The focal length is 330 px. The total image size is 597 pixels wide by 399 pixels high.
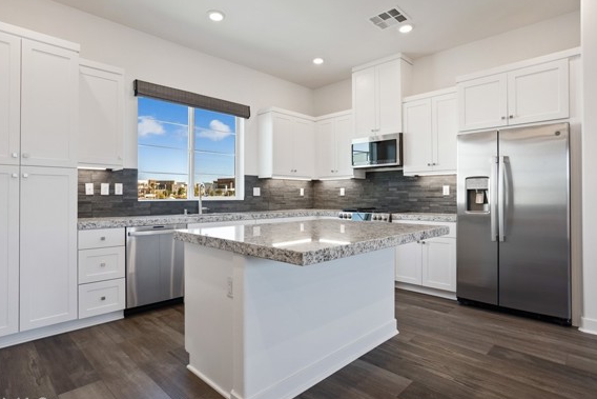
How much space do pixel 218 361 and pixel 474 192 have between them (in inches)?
116

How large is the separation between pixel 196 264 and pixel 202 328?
0.38 metres

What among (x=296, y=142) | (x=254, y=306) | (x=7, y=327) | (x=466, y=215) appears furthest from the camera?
(x=296, y=142)

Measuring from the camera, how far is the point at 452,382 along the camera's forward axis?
6.60ft

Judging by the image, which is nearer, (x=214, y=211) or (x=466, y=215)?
(x=466, y=215)

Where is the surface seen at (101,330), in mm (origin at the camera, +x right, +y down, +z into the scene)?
(-1666, 1100, 2764)

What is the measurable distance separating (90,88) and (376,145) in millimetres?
3326

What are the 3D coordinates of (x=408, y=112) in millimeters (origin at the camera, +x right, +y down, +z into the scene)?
(1394, -1110, 4262)

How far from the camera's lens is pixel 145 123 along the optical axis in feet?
12.4

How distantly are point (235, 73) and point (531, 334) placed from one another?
4379mm

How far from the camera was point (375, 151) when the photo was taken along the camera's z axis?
4.49 meters

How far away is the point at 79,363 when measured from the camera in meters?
2.18

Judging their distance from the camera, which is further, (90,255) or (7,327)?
(90,255)

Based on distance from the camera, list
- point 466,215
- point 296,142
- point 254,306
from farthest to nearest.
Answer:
point 296,142
point 466,215
point 254,306

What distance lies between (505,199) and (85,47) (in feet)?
14.3

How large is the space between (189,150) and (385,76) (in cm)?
274

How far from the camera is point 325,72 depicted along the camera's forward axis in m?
5.00

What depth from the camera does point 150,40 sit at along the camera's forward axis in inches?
147

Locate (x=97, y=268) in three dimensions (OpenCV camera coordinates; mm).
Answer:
(-1760, 606, 2856)

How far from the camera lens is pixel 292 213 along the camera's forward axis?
15.2ft

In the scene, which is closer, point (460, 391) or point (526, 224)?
point (460, 391)

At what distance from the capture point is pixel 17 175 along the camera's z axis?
7.95 ft

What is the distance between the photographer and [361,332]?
92.3 inches
